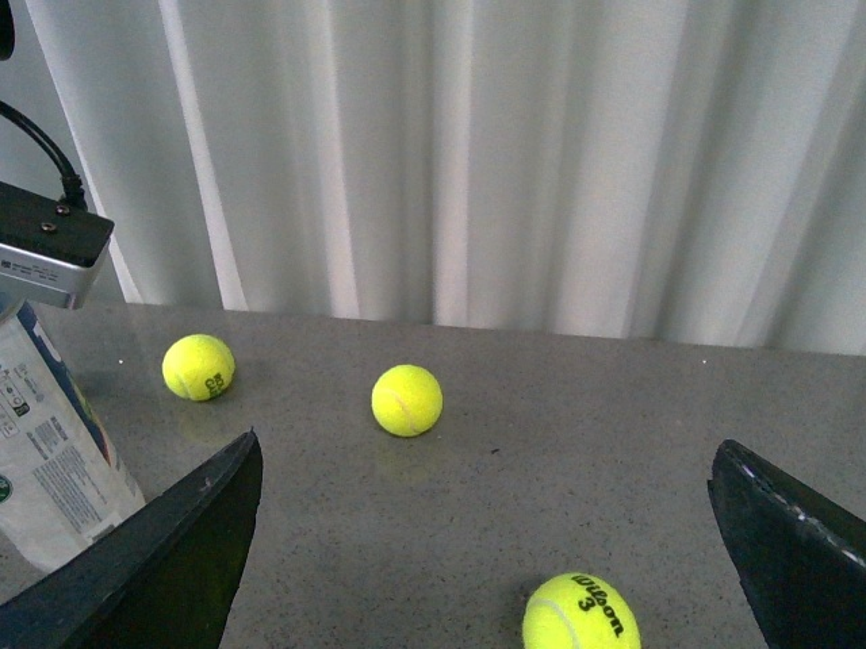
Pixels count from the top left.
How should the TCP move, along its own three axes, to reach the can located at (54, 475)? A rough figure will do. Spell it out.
left two hundred thirty millimetres, down one hundred sixty millimetres, forward one hundred fifty-one millimetres
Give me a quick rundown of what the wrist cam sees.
Three yellow-green tennis balls are spread over a dark gray surface with a pale curtain behind it. A tilted silvery can with barcode printing is at the left, below a metal-and-black device with a cable. Two dark gripper fingers come in from the lower left and right.
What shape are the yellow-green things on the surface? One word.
Round
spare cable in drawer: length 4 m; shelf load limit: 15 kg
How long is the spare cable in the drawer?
The spare cable in the drawer is 4 m long.
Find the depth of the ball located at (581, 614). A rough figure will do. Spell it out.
three hundred nine millimetres
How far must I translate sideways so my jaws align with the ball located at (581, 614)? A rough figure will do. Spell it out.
right seventy-seven millimetres
